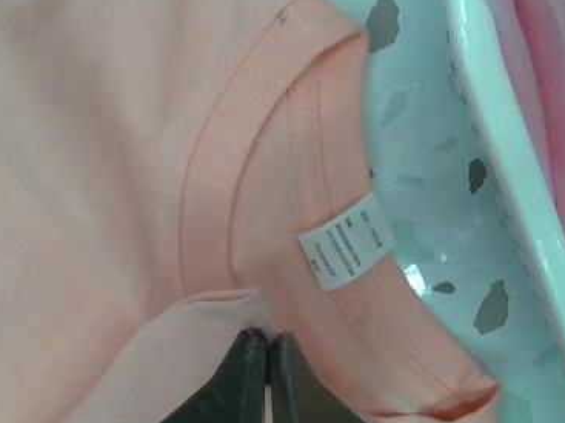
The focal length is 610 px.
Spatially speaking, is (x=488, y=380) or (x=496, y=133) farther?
(x=488, y=380)

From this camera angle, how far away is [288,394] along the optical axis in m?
0.099

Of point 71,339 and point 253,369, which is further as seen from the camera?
point 71,339

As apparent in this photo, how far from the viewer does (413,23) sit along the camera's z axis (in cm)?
23.1

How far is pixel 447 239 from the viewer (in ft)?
0.785

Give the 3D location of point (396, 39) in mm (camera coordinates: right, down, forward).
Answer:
(42, -63, 231)

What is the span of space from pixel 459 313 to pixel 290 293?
2.72 inches

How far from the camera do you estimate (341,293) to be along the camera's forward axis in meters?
0.239

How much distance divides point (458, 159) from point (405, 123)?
0.025 meters

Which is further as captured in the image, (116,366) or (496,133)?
(116,366)

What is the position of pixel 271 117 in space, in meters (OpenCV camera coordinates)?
(-0.004, -0.035, 0.232)

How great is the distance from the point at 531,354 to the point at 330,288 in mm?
89

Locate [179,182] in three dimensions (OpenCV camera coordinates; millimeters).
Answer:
(-39, -11, 233)

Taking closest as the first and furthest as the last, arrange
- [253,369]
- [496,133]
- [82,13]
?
[253,369] < [496,133] < [82,13]

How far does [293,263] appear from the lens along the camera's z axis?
0.237 meters

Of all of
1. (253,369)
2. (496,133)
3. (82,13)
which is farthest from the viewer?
(82,13)

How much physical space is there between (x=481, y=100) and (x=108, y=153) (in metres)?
0.141

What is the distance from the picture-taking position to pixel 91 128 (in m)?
0.230

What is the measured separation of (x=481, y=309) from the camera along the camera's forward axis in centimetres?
24.3

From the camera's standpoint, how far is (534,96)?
0.157 m

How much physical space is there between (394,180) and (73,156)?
12.3cm

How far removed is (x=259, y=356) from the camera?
124 mm

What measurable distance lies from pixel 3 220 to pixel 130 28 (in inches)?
3.43
